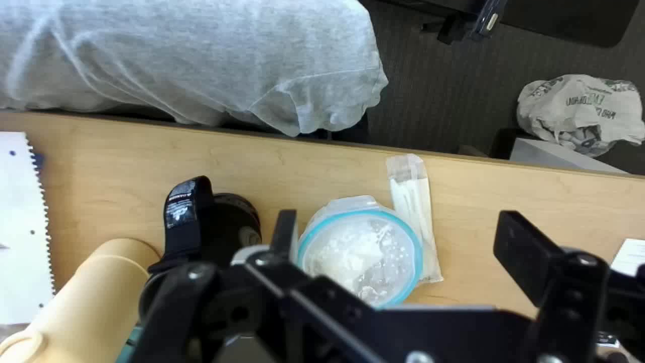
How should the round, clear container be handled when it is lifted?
Grip its sides gently and keep it level.
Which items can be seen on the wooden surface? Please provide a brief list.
Round clear container, thin white packet, black strapped object, cream cylindrical object, white jagged-edged item
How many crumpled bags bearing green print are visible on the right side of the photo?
There is one such bag.
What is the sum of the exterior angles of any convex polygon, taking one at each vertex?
The exterior angles of any convex polygon sum to 360 degrees.
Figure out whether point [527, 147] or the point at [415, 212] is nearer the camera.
The point at [415, 212].
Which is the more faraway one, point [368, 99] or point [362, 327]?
Point [368, 99].
